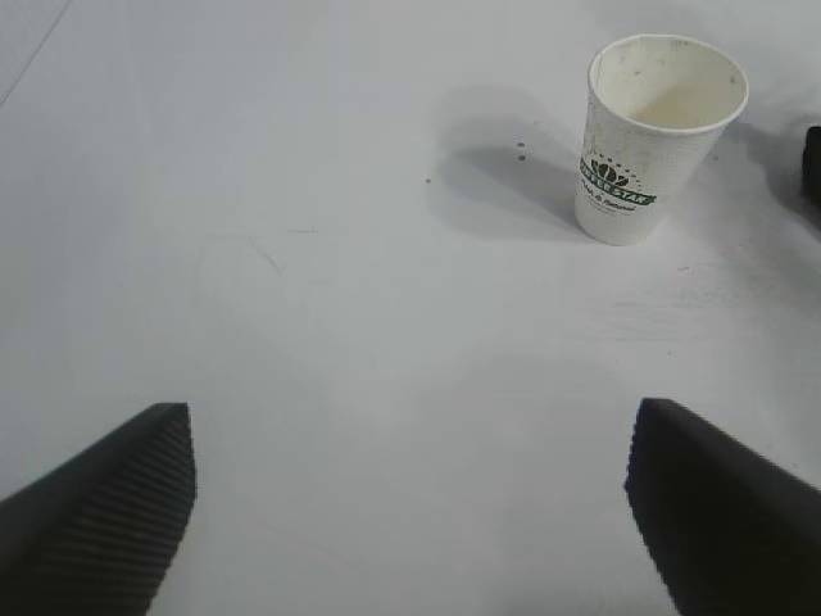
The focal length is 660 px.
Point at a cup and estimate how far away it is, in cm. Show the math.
Pixel: (668, 93)
Edges: (574, 208), (699, 42)
Span in pixels = √((699 − 574)² + (208 − 42)²) = 208 px
Real span ≈ 12.3 cm
Distance = focal length × real span / span in pixels = 660 × 12.3 / 208 = 39.0 cm
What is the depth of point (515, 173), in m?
0.49
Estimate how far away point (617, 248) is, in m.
0.45
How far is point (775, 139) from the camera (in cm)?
50.6
